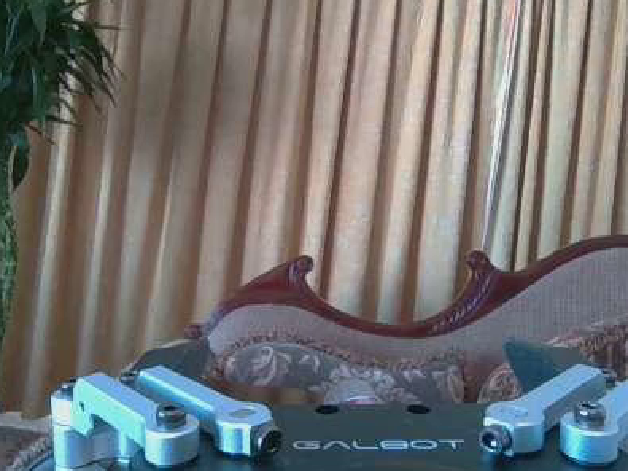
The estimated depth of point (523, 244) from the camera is 2.6 m.
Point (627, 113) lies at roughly 2.5 m from the camera.
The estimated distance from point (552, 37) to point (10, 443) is 2.7 m.
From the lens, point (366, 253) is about 2.5 m away.
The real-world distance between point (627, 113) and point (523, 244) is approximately 0.7 m.
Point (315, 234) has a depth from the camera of 2.5 m.
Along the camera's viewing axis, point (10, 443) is 2.4 m out.
